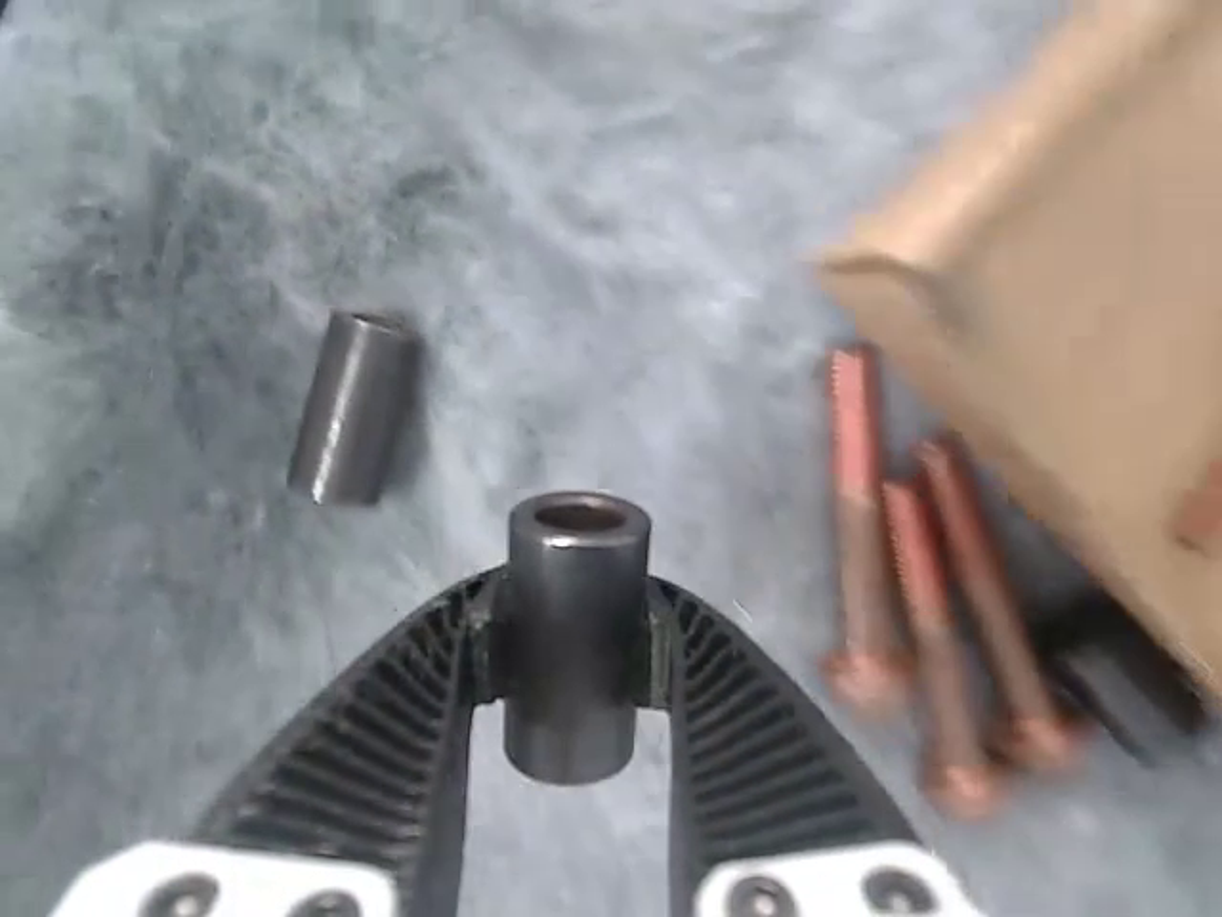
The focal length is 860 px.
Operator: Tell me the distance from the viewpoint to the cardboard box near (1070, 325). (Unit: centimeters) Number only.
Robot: 17.2
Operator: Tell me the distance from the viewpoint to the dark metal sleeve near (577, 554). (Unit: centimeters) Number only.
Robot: 10.9
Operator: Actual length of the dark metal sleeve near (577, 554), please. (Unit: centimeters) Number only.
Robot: 3.9
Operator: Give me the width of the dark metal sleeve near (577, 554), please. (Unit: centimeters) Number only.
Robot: 1.7
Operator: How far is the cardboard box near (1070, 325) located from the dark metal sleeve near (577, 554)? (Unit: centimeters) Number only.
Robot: 12.0
